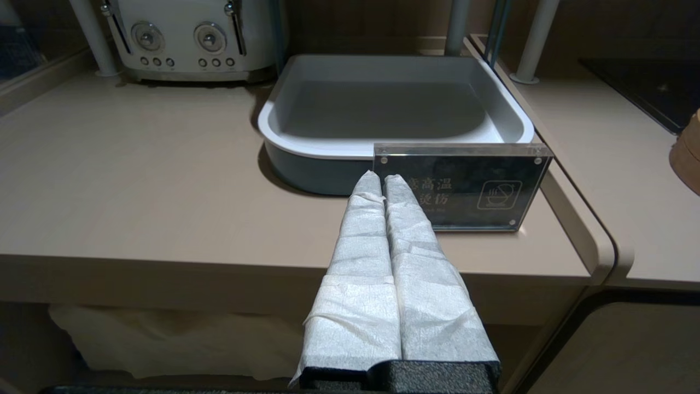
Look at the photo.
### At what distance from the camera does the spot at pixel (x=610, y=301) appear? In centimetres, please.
31.1 cm

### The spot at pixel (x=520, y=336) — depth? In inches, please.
14.6 in

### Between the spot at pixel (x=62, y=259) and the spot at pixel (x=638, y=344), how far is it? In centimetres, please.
55.1 cm

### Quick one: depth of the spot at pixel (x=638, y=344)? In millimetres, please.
349 mm

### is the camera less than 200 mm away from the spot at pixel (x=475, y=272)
nope

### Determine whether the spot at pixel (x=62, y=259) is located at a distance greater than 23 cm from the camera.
yep

